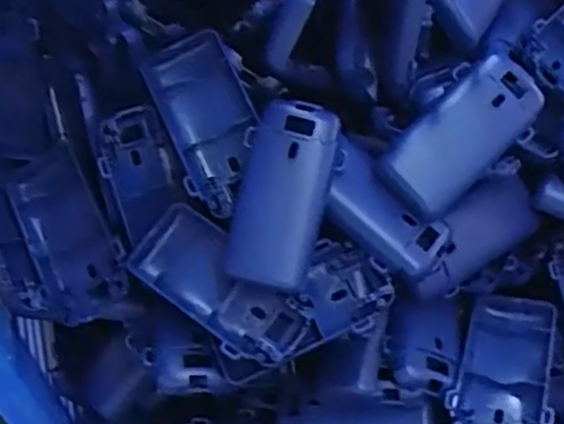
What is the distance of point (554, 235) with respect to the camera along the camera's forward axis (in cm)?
44.4

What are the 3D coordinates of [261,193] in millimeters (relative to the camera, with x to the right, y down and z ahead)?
(-10, -10, 382)

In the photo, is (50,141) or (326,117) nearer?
(326,117)

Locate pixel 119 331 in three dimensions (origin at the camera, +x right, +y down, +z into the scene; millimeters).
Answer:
(-102, 74, 474)

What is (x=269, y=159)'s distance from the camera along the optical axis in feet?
1.25

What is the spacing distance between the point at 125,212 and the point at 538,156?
0.23 m

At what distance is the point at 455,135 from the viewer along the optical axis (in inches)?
15.46

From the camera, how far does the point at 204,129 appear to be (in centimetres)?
40.1

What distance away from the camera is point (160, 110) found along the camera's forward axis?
39.7cm

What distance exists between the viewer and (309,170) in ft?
1.24

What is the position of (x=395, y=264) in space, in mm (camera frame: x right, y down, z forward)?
(58, 27, 386)

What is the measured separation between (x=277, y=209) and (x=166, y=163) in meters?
0.08

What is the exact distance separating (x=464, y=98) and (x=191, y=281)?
0.17 metres

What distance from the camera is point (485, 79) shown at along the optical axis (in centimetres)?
39.2

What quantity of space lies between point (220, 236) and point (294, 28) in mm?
114

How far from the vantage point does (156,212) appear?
0.40 metres

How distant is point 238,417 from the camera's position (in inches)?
19.16

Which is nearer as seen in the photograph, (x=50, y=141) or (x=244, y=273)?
(x=244, y=273)

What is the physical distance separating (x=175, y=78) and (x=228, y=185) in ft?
0.21

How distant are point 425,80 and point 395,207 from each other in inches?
2.96
